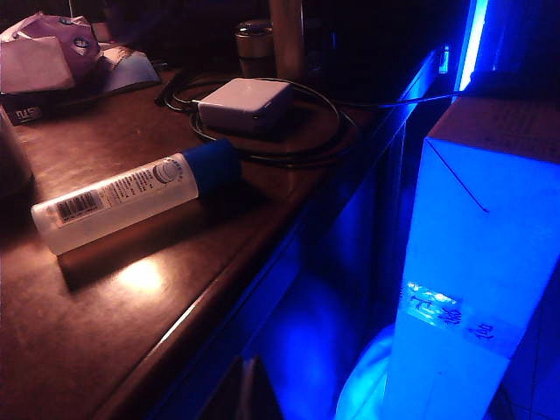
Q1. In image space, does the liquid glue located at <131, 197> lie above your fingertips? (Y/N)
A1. Y

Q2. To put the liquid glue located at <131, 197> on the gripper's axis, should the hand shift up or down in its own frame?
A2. down

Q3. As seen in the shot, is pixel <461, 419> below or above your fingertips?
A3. below

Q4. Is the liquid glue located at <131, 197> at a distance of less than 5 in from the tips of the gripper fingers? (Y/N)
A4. N

